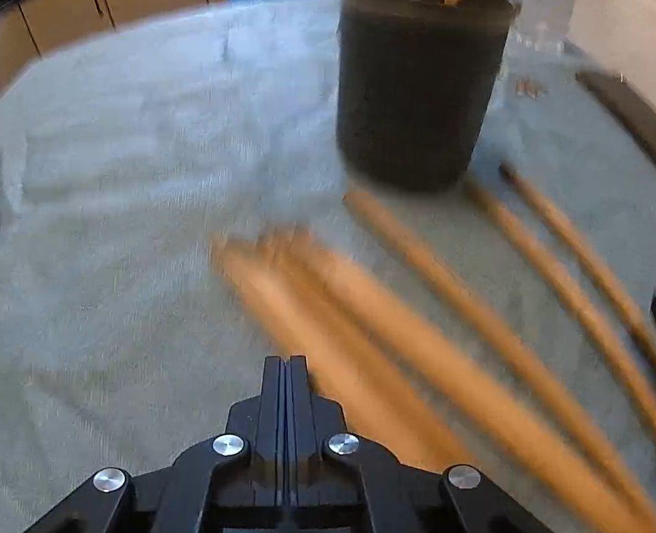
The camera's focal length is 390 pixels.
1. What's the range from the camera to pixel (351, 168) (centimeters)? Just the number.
19.7
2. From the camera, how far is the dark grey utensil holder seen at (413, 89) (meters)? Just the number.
0.137
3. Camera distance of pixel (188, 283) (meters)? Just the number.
0.159
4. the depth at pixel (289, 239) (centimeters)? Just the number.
17.2
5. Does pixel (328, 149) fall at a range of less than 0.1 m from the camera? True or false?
False.
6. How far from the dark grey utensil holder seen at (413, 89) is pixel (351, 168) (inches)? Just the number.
2.6
